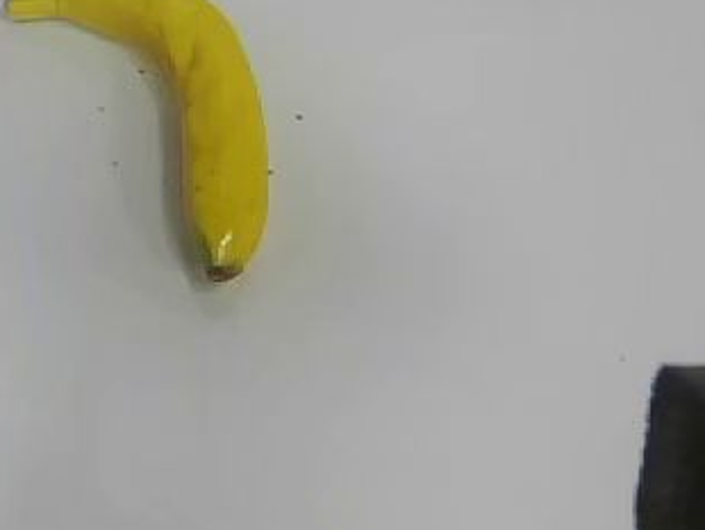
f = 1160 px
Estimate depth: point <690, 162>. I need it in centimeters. 51.7 cm
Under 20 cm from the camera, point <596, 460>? nope
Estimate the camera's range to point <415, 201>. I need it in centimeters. 48.6 cm
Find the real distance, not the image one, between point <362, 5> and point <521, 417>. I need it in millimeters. 229 mm
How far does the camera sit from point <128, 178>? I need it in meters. 0.476 m
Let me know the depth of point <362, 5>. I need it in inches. 22.1 in
